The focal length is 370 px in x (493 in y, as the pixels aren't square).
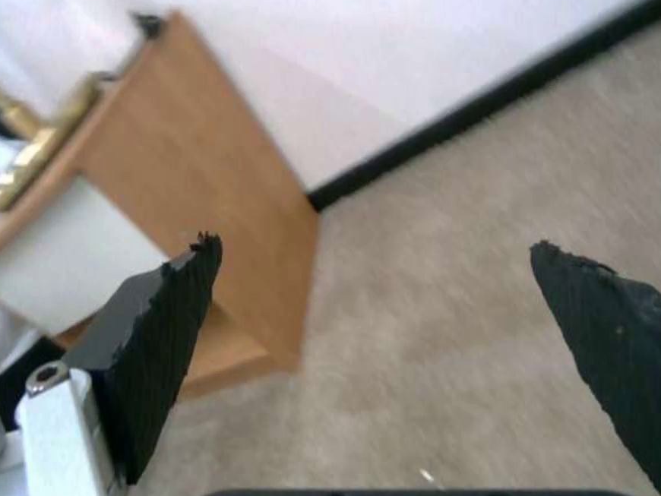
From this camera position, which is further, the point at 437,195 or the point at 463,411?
the point at 437,195

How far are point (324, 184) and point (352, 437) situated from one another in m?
0.456

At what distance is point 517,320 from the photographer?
49.7cm

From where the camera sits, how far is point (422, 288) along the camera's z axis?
62.2 centimetres

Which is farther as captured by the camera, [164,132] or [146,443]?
[164,132]

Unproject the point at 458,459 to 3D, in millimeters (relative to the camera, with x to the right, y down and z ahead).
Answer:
(162, 200, 458)

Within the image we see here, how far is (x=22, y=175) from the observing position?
0.552 metres

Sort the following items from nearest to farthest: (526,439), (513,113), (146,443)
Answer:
(146,443), (526,439), (513,113)

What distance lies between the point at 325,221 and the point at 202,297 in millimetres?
779

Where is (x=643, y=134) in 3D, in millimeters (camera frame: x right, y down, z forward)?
(449, -122, 512)

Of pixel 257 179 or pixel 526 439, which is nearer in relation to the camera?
pixel 526 439

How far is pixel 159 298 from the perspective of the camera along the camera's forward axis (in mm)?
92

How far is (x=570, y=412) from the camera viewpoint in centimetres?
40.8

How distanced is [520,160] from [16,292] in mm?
851

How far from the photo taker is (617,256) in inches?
18.00

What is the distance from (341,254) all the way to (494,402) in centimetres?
40.2

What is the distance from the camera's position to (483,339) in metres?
0.512

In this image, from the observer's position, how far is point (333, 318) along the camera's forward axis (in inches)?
28.20

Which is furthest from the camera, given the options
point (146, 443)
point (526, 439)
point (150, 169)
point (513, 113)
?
point (513, 113)

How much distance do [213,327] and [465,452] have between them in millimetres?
555

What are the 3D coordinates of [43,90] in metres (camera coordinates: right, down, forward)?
(-0.596, -0.247, 0.788)

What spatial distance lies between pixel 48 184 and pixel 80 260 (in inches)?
4.43

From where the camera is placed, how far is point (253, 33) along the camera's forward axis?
675 mm
